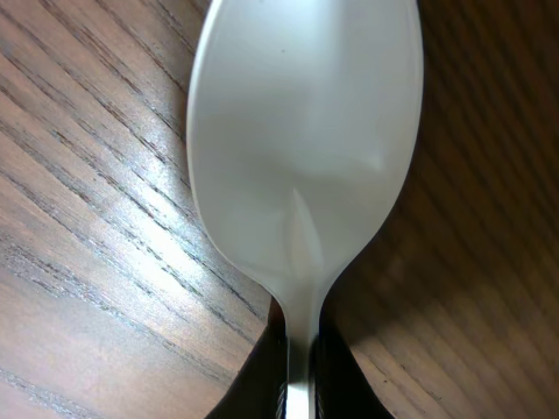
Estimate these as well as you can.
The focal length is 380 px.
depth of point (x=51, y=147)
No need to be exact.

About 7 centimeters from the camera.

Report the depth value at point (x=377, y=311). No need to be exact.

It's 9 centimeters away.

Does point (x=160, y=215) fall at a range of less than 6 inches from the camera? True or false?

true

